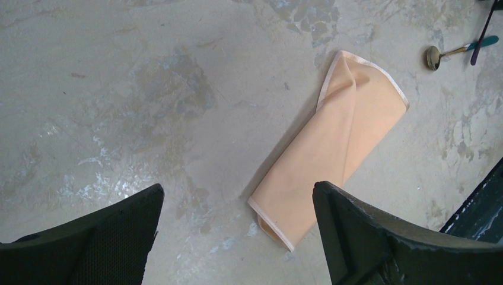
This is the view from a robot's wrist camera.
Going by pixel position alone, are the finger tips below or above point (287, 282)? Above.
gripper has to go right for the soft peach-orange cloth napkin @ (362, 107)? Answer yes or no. Yes.
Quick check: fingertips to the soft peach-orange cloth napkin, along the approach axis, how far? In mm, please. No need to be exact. 181 mm.
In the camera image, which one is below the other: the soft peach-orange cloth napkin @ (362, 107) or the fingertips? The fingertips.
